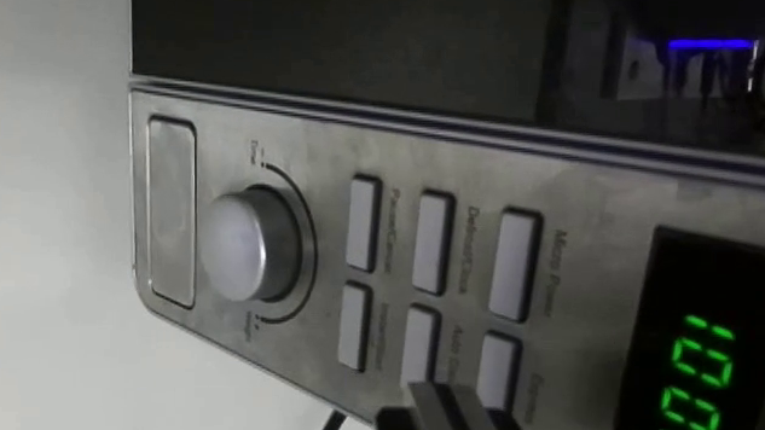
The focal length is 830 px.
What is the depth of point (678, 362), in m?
0.151
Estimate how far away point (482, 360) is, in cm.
18.3
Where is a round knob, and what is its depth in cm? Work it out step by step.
Pixel: (249, 247)
Edge pixels: (243, 190), (261, 300)
Span in pixels = √((261 − 243)² + (300 − 190)²) = 111 px
True span ≈ 3.0 cm
Distance = focal length × true span / span in pixels = 830 × 3.0 / 111 = 22.4 cm
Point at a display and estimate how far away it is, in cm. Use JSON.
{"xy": [702, 377], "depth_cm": 14.8}
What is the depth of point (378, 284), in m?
0.203
